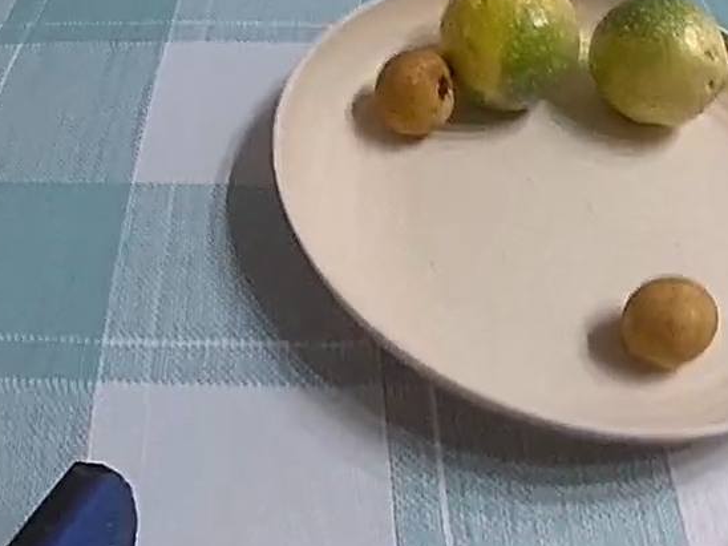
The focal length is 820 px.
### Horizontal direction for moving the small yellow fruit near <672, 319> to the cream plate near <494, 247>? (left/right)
left

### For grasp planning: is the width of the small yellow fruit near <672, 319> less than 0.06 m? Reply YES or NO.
YES

